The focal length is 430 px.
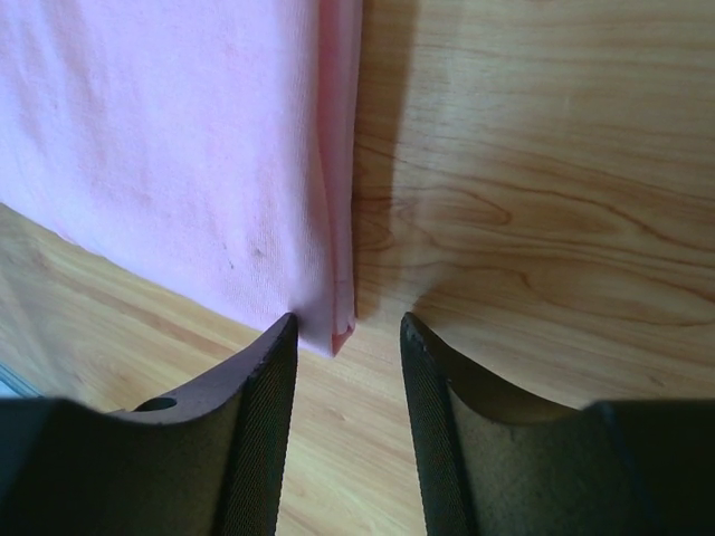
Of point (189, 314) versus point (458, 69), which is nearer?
point (458, 69)

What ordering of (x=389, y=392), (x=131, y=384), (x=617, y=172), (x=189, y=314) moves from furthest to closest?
1. (x=131, y=384)
2. (x=189, y=314)
3. (x=389, y=392)
4. (x=617, y=172)

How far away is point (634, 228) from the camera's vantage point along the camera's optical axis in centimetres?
9.8

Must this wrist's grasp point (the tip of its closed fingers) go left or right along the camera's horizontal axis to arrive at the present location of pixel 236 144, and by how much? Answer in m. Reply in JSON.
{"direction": "left", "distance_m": 0.033}

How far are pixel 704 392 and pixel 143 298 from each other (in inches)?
10.50

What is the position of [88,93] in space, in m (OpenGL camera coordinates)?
(-0.094, 0.062, -0.153)

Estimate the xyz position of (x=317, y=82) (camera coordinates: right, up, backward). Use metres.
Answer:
(-0.008, 0.045, -0.105)

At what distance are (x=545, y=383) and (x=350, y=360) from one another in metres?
0.08

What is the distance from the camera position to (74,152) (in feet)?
0.57

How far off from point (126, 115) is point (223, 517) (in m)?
0.13

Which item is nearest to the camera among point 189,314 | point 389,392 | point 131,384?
point 389,392

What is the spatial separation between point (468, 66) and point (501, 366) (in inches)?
3.54

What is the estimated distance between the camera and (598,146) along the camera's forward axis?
95mm

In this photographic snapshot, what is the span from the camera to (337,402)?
0.655 feet

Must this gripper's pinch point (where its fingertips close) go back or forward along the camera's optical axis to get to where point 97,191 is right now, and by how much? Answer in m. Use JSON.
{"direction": "forward", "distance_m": 0.028}

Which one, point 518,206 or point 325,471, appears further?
point 325,471

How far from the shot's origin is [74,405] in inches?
1.36

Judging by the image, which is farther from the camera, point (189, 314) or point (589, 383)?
point (189, 314)

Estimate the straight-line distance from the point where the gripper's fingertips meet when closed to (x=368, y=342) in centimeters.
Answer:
2.2

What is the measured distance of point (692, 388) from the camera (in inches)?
4.26

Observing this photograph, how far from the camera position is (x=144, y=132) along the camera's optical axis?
0.15 meters

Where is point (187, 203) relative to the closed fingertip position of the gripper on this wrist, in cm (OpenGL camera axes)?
(-5.7, 4.2, -0.2)

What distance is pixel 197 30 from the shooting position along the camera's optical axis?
0.386 ft

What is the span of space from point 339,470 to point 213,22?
0.696 ft

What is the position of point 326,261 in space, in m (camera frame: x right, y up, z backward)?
(-0.008, 0.001, -0.131)

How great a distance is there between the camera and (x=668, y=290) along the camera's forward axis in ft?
0.33

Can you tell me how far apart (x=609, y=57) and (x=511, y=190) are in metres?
0.04
